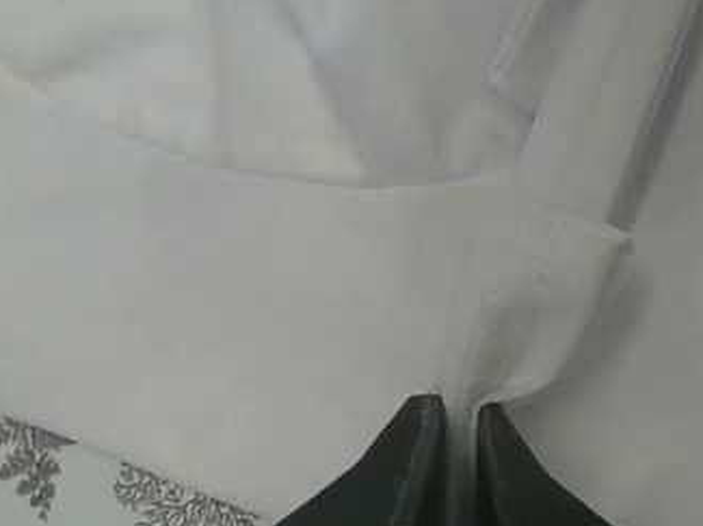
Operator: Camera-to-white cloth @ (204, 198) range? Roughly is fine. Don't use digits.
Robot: twenty-three centimetres
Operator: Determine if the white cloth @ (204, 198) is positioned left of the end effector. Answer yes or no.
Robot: yes
